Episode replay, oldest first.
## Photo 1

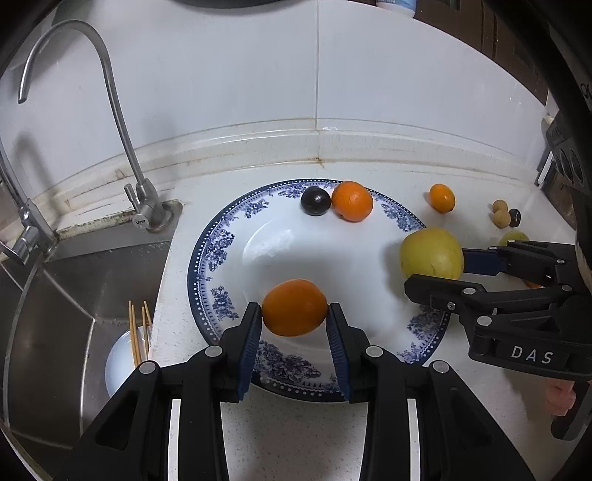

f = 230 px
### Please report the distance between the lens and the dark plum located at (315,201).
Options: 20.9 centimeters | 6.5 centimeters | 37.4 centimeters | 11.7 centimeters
20.9 centimeters

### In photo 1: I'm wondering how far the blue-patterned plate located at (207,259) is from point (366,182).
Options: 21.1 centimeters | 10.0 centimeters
21.1 centimeters

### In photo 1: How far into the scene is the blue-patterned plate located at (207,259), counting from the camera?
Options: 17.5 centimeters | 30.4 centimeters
17.5 centimeters

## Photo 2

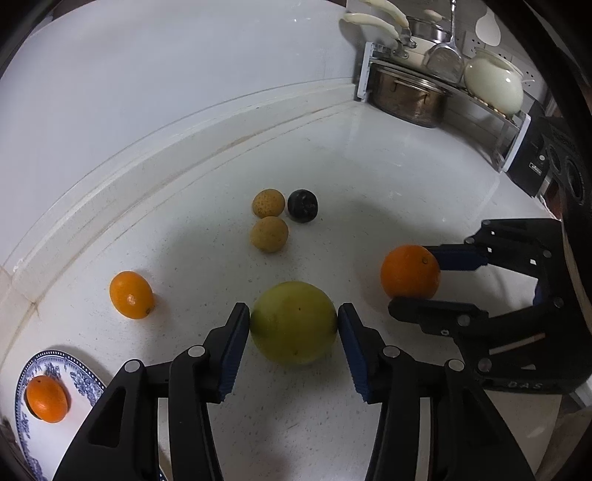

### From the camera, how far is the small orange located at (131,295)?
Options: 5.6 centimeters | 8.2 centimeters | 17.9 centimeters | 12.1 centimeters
12.1 centimeters

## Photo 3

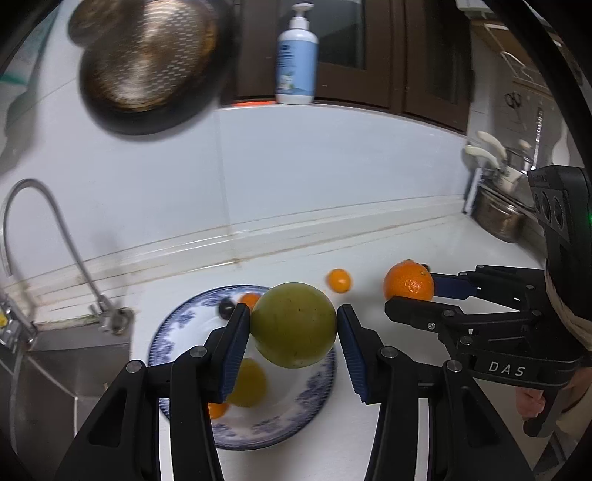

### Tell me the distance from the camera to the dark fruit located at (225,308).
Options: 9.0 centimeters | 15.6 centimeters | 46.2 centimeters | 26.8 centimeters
26.8 centimeters

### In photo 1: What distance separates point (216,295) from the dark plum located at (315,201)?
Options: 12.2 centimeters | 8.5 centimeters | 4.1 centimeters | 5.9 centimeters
12.2 centimeters

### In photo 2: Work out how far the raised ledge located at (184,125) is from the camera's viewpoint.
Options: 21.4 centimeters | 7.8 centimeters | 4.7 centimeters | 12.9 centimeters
21.4 centimeters

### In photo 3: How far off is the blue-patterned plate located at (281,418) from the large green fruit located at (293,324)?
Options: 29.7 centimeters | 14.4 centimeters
14.4 centimeters

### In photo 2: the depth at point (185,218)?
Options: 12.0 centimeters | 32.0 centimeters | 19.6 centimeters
19.6 centimeters

